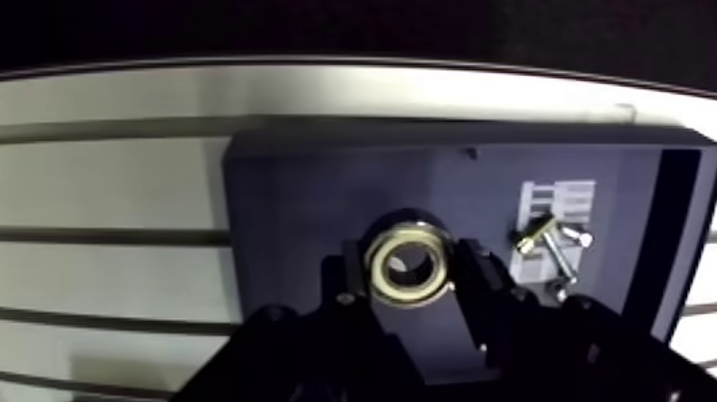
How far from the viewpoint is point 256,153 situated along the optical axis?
0.17 metres

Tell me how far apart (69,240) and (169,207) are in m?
0.06

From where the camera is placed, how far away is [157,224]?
211 mm

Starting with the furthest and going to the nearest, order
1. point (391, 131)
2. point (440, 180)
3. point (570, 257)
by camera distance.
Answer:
1. point (570, 257)
2. point (440, 180)
3. point (391, 131)

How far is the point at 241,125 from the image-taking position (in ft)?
0.65

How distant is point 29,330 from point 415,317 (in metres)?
0.20

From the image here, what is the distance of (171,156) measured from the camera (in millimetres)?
199

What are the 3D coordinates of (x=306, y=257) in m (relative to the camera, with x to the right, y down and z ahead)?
(-0.022, 0.024, 0.216)

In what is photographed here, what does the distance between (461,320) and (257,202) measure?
0.11 m

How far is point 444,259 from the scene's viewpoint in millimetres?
176

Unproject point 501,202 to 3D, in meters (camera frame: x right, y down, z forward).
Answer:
(0.060, 0.000, 0.212)

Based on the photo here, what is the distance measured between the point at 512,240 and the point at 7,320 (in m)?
0.26

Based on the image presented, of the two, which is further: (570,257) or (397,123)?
(570,257)

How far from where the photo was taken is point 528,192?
0.21 metres

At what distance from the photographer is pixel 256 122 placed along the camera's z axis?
0.647 feet

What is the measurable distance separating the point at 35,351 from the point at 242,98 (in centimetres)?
18.6

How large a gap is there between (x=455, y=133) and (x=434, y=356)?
0.12 metres

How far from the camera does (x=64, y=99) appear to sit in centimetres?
18.5

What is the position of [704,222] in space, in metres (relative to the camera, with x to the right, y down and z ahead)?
(0.160, 0.009, 0.201)

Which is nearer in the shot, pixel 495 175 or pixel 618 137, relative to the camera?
pixel 618 137

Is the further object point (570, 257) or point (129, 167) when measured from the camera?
point (570, 257)

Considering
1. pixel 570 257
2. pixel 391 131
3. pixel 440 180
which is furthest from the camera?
pixel 570 257

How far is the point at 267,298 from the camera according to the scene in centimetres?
21.6
